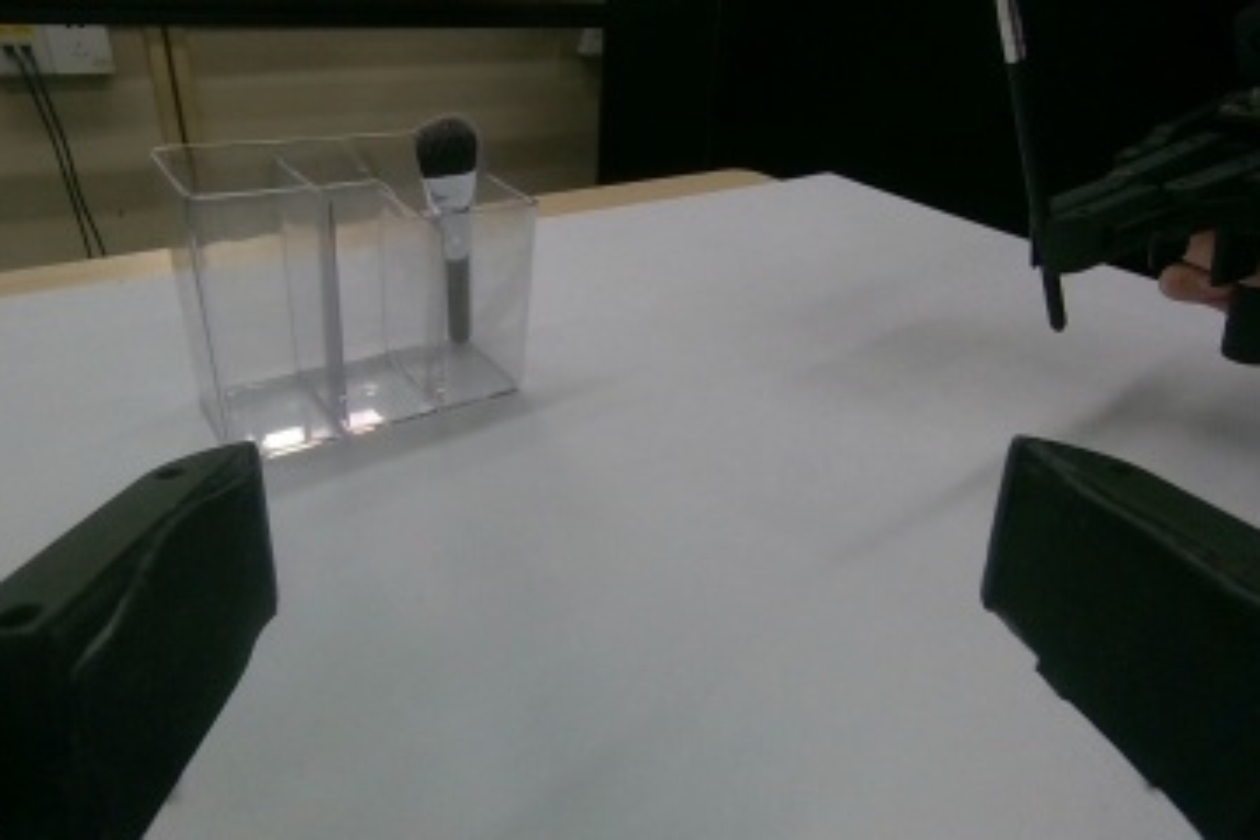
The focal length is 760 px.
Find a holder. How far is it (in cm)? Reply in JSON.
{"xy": [348, 337], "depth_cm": 27.6}
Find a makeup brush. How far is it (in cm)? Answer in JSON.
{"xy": [446, 145], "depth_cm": 24.9}
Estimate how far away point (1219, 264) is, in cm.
29.0
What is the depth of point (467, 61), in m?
1.617
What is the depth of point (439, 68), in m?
1.585
